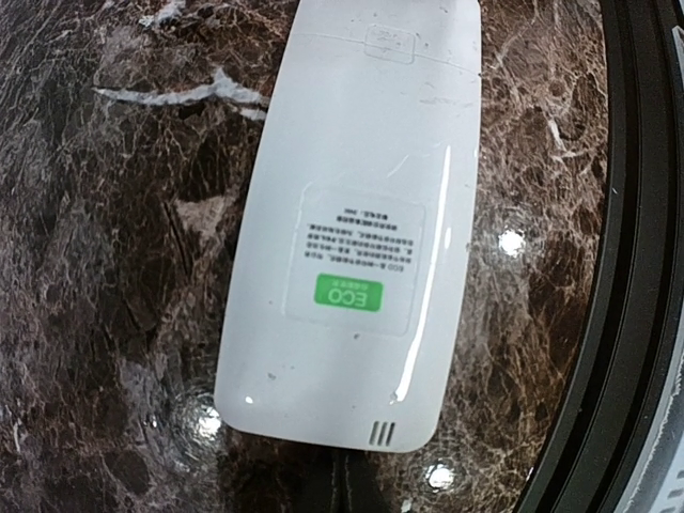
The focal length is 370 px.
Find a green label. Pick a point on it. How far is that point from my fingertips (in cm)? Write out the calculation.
Where the fingertips would meet: at (341, 451), depth ≈ 9.2 cm
Green label: at (336, 291), depth ≈ 8.0 cm
Ahead = object depth - fingertip depth = 8.0 - 9.2 = -1.2 cm
Right of the fingertips ≈ -0.2 cm
Down from the fingertips ≈ -4.7 cm
Total distance = sqrt(ahead^2 + right^2 + down^2) = sqrt((-1.2)^2 + (-0.2)^2 + (-4.7)^2) = 4.9 cm
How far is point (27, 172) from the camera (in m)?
0.094
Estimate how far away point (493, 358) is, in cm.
9.9
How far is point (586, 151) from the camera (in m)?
0.106
